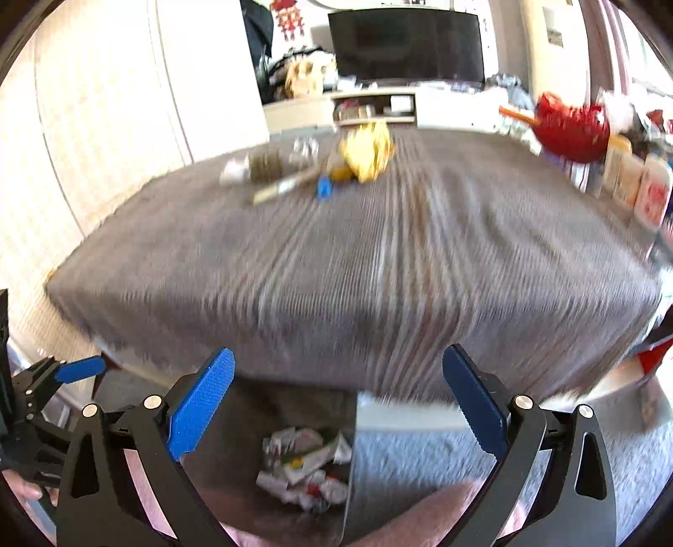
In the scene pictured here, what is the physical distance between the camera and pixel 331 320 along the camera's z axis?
5.96 inches

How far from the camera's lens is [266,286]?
167 mm

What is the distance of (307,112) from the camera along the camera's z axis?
1337 millimetres

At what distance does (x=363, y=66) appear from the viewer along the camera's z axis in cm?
133.5

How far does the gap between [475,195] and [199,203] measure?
347 mm

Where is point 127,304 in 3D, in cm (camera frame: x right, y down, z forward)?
(-20.8, 2.7, 19.6)

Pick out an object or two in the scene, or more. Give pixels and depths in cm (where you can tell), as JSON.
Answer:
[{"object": "red bowl", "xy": [568, 126]}, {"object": "dark bin", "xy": [236, 425], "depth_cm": 42.7}, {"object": "yellow crumpled wrapper", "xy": [366, 152], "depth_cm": 25.0}, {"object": "grey plaid cloth", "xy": [358, 261], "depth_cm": 17.1}]

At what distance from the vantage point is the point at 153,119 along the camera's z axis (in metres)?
0.570

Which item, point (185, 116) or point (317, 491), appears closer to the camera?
point (317, 491)

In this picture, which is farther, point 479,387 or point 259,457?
point 259,457

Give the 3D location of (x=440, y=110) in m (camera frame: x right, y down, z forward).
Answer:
(0.595, -0.947, 1.169)

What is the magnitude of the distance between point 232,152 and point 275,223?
47.7cm

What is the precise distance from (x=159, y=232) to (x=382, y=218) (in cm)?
27.9

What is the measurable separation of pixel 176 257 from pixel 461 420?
0.480 metres

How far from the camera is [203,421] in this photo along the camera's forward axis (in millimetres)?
75

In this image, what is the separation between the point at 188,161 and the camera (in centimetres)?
73.5

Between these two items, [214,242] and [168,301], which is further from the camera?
[214,242]

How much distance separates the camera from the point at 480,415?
0.070 metres
